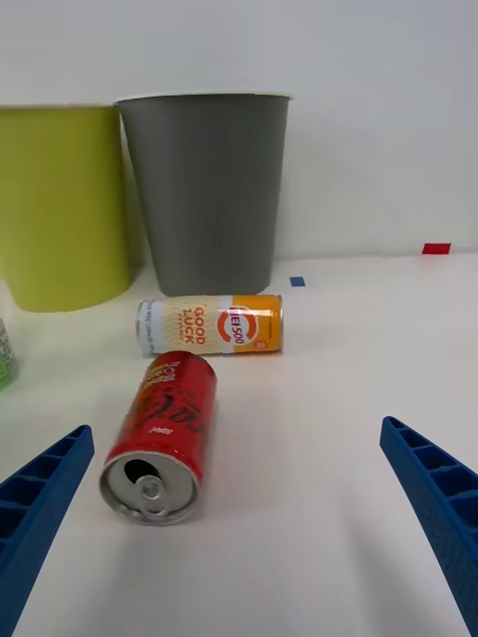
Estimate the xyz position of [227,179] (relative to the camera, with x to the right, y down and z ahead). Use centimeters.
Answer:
(-1.1, -15.1, 42.2)

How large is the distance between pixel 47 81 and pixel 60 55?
3.7 cm

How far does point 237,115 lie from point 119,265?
0.24m

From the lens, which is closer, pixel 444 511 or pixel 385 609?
pixel 444 511

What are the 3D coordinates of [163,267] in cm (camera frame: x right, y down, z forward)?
(-9.4, -6.6, 49.6)

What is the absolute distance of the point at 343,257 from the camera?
2.089ft

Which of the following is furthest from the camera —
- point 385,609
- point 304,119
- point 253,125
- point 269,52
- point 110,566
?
point 304,119

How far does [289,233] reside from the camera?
2.026ft

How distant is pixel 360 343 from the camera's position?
38.2 cm

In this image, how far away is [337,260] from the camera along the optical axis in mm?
630

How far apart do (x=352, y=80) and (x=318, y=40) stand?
6.6 cm

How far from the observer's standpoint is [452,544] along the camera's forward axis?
94 mm

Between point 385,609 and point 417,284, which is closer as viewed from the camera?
point 385,609

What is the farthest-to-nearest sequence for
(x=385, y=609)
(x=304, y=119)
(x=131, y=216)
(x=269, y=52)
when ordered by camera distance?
(x=131, y=216), (x=304, y=119), (x=269, y=52), (x=385, y=609)

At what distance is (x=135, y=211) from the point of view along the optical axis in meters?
0.58

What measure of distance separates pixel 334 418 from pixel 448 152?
1.585ft

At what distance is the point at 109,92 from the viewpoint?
51.8cm

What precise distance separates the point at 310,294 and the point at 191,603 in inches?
15.07

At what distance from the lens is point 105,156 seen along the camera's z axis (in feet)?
1.47

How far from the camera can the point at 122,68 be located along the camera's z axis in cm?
50.5

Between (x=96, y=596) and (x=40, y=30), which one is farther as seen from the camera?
(x=40, y=30)

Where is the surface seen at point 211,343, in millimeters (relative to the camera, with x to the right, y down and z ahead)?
(-24, 22, 357)

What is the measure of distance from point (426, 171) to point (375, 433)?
18.38 inches
